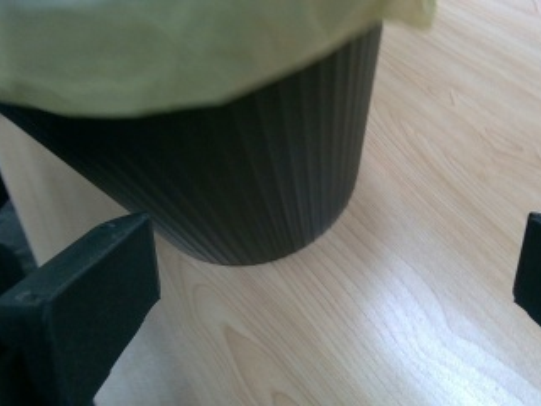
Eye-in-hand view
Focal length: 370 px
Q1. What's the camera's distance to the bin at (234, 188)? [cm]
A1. 19.5 centimetres

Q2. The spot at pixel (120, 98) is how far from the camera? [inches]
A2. 5.3 inches

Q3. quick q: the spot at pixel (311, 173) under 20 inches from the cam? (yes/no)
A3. yes

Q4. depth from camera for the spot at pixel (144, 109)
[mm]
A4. 138 millimetres

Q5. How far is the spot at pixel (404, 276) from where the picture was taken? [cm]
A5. 26.9 centimetres

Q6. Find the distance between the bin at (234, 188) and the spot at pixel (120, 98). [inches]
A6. 3.0 inches

